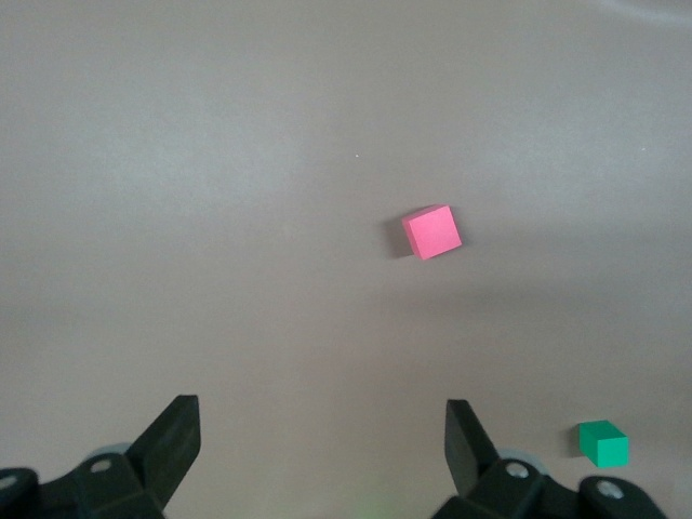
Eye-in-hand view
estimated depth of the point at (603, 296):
666 millimeters
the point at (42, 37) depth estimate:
575 millimeters
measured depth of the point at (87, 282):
633 millimeters
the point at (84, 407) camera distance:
666 millimeters
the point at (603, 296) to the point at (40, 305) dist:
882 millimeters
